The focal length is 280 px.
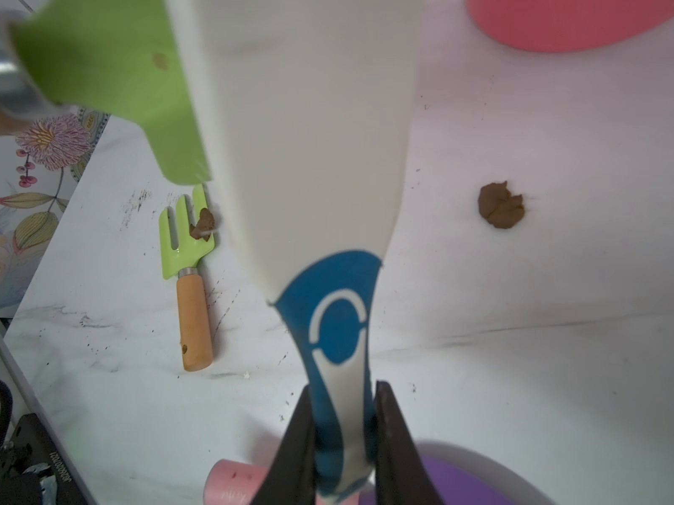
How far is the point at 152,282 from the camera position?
0.318 m

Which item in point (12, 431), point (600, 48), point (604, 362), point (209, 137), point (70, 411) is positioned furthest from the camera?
point (12, 431)

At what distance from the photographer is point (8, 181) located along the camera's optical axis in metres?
0.427

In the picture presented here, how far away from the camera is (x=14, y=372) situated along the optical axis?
1.290ft

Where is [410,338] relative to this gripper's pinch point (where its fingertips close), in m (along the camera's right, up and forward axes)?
(0.048, -0.007, 0.097)

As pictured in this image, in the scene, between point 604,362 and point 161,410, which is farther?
point 161,410

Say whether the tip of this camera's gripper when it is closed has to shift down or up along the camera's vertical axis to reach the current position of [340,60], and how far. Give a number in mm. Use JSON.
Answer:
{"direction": "up", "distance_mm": 75}

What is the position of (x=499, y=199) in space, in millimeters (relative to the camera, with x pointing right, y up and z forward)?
(109, 34, 185)

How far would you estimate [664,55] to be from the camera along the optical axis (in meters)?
0.165

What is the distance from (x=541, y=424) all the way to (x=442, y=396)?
5.2cm

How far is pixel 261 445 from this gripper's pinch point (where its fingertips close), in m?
0.167

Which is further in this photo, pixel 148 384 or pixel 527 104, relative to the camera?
pixel 148 384

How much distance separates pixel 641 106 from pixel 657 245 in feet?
0.268

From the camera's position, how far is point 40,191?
456mm

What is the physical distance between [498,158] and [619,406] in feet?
0.486

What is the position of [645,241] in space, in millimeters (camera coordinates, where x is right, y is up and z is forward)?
(172, 6, 153)

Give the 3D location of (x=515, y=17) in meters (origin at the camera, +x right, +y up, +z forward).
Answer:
(0.123, 0.151, 0.186)

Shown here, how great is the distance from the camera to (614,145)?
167mm

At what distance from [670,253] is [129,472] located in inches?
17.12

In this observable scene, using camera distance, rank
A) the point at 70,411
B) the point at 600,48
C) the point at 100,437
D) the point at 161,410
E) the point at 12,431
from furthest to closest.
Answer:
the point at 12,431 → the point at 70,411 → the point at 100,437 → the point at 161,410 → the point at 600,48

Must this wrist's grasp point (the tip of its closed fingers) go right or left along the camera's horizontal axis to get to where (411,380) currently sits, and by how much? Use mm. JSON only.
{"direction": "right", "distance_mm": 47}

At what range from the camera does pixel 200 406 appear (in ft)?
0.838

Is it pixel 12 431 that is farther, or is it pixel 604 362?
pixel 12 431

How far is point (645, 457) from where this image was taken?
0.138 m

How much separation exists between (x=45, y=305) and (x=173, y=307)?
0.829ft

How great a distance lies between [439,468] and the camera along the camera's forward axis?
168 millimetres

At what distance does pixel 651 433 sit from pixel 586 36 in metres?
0.216
